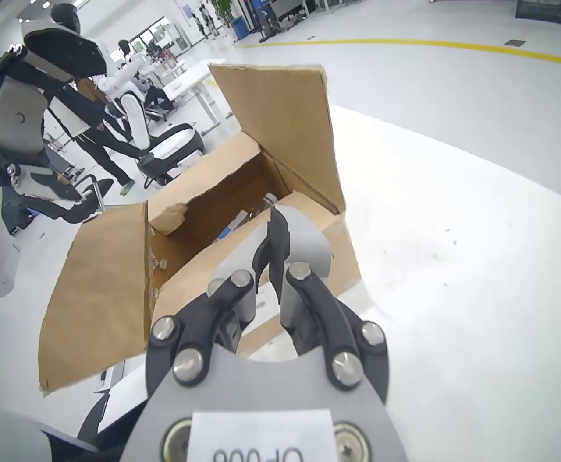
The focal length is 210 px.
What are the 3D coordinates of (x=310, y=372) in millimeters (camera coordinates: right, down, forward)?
(11, 39, 55)

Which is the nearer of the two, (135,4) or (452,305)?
(452,305)

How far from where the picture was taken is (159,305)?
25.3 cm

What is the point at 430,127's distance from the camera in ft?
3.834

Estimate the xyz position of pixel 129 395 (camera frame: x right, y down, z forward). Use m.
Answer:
(-0.462, 0.566, 0.670)

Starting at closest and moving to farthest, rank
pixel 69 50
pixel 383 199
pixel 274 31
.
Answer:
pixel 69 50 → pixel 383 199 → pixel 274 31

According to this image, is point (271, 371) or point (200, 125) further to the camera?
point (200, 125)

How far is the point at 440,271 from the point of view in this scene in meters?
0.264

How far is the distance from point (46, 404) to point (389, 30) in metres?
4.510

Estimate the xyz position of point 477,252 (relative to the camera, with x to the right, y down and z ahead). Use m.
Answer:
(0.274, 0.035, 0.254)

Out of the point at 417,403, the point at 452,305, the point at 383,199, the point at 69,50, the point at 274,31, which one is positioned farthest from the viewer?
the point at 274,31

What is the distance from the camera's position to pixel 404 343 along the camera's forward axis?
0.242 m

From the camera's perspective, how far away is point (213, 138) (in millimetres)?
2465

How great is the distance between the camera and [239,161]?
1.084 feet

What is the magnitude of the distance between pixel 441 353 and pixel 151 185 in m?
2.696

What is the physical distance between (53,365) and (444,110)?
6.099 ft

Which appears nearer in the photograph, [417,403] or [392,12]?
[417,403]

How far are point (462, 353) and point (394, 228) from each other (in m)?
0.178

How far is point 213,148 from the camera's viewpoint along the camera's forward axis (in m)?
2.323

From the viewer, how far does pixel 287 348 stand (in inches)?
11.68

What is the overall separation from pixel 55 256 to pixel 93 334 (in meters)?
3.298

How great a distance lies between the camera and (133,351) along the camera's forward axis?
0.207 m

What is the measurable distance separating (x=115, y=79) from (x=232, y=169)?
69.77 inches
